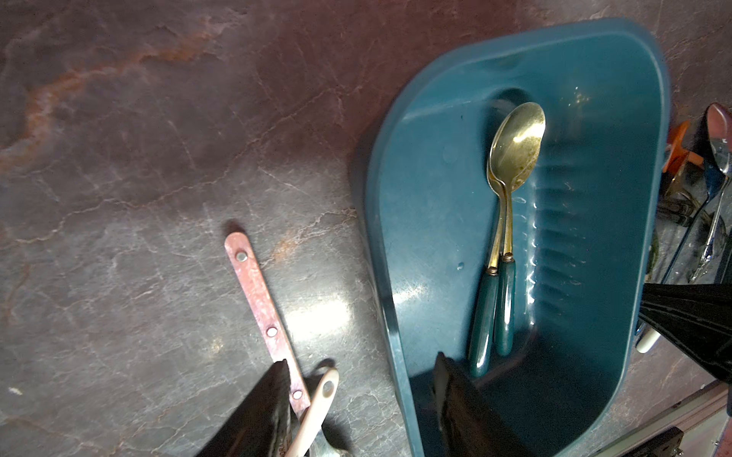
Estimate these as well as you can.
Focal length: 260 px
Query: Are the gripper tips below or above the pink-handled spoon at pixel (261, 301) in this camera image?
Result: The gripper tips appear below the pink-handled spoon at pixel (261, 301) in the camera image.
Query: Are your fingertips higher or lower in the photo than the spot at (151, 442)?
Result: The fingertips are higher in the photo.
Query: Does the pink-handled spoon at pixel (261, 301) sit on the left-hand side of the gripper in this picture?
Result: yes
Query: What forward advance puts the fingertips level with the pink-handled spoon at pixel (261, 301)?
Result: Around 4.8 cm to go.
